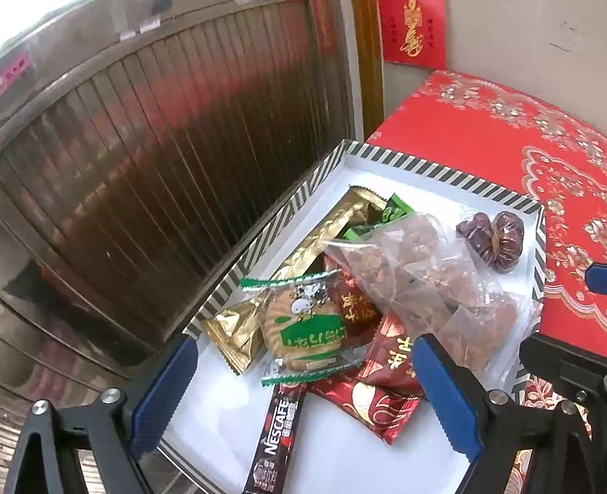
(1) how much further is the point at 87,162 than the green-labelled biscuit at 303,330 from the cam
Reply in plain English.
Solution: Taking the green-labelled biscuit at 303,330 as the reference, the point at 87,162 is farther away by 94 millimeters.
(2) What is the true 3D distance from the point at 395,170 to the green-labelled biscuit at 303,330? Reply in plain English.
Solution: In the real scene, the point at 395,170 and the green-labelled biscuit at 303,330 are separated by 201 millimeters, point to point.
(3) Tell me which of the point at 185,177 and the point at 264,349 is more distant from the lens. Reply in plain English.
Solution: Looking at the point at 185,177 and the point at 264,349, the one further back is the point at 185,177.
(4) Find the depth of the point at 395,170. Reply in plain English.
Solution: Relative to the camera, the point at 395,170 sits at a depth of 283 millimeters.
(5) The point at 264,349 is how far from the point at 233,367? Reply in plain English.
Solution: Straight-line distance, the point at 233,367 to the point at 264,349: 27 millimeters.
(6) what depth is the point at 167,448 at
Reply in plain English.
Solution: The point at 167,448 lies at roughly 146 millimeters from the camera.
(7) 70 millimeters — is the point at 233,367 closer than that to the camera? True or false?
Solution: False.
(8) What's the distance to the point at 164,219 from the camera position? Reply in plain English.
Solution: The point at 164,219 sits 391 millimeters from the camera.
